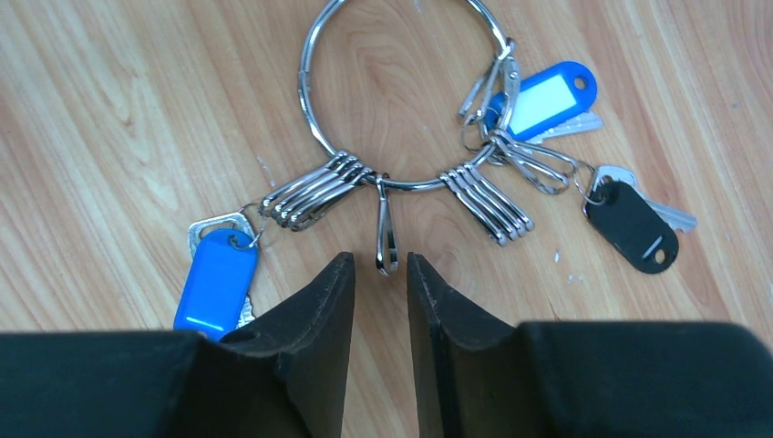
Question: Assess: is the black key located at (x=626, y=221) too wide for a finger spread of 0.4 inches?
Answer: Yes.

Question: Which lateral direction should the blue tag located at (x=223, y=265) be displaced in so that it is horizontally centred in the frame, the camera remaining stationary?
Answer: Right.

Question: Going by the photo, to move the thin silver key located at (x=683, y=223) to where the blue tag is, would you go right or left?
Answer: Left.

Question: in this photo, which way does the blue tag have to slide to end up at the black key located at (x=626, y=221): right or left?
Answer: Right.

